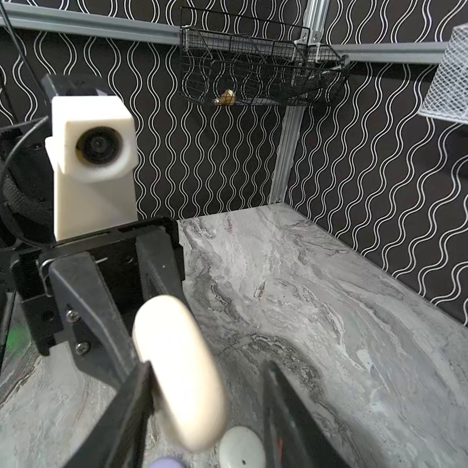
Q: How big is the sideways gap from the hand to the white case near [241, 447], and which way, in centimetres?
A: right by 4.0 centimetres
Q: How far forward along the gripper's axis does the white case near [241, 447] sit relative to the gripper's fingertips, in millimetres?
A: approximately 86 millimetres
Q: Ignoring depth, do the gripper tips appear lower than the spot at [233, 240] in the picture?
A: yes
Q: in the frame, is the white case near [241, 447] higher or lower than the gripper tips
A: lower
